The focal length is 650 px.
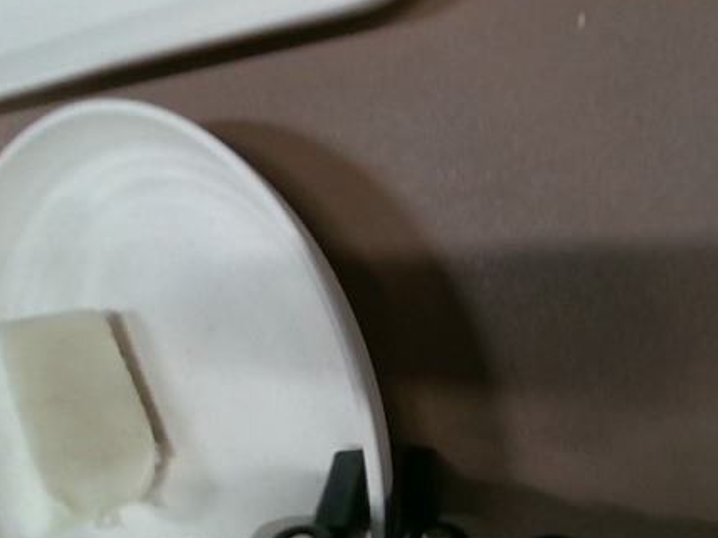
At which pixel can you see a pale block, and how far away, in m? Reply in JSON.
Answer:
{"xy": [68, 416], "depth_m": 0.186}

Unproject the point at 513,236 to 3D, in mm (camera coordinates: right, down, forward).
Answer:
(35, -7, 143)

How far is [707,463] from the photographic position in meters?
0.121

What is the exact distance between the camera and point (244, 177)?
0.538 feet

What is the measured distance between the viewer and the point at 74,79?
23.7 cm

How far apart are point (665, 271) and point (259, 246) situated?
99 millimetres

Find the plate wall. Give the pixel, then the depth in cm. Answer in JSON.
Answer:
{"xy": [365, 419], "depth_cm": 15.0}

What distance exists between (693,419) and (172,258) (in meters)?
0.140

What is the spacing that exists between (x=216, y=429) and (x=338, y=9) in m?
0.117

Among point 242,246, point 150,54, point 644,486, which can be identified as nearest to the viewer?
point 644,486

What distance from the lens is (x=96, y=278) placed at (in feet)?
0.697

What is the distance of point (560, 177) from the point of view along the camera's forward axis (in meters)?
0.136

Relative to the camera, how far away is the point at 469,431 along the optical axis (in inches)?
5.94

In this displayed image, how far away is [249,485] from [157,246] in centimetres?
7.2

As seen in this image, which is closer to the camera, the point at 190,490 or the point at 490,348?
the point at 490,348

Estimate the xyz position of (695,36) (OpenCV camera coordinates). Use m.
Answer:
(0.065, -0.045, 0.119)

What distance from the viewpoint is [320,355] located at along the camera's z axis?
16.4cm

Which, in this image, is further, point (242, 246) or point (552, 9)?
point (242, 246)

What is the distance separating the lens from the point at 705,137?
0.388ft
